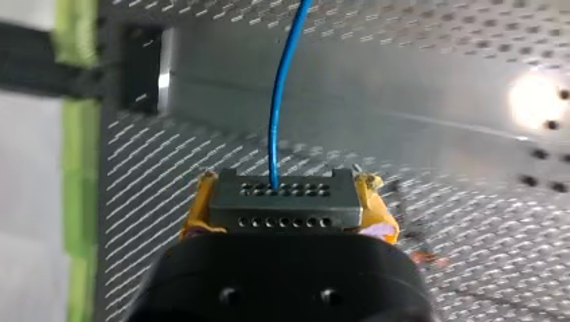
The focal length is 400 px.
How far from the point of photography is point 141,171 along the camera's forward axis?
0.529 meters

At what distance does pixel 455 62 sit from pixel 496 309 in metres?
0.291

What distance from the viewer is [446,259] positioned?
0.476 meters

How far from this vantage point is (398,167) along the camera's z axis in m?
0.460

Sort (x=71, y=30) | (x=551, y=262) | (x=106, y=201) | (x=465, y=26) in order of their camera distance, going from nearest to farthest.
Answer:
1. (x=465, y=26)
2. (x=551, y=262)
3. (x=71, y=30)
4. (x=106, y=201)

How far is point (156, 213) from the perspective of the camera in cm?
54.2

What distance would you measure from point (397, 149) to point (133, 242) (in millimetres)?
372

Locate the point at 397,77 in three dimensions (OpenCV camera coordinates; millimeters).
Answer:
(118, -102, 433)

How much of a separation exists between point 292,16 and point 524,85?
0.249 meters

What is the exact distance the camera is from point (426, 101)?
43.4cm

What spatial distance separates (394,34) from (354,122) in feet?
0.331

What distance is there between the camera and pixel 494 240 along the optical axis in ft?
1.504

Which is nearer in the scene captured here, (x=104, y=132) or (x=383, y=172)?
(x=383, y=172)

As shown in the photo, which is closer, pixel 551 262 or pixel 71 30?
pixel 551 262

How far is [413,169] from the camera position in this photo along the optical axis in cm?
45.6

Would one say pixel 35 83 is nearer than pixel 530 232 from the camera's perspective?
No

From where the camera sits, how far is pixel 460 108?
1.406 feet

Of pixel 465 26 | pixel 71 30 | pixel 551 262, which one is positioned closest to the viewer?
pixel 465 26

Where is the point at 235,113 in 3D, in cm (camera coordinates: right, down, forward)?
(-6.0, -7.0, 48.1)

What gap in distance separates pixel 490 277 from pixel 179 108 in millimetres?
418

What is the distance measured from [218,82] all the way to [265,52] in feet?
0.218

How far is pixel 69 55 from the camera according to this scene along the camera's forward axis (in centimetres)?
51.0

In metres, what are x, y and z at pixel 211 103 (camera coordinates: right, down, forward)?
(-0.090, -0.082, 0.484)
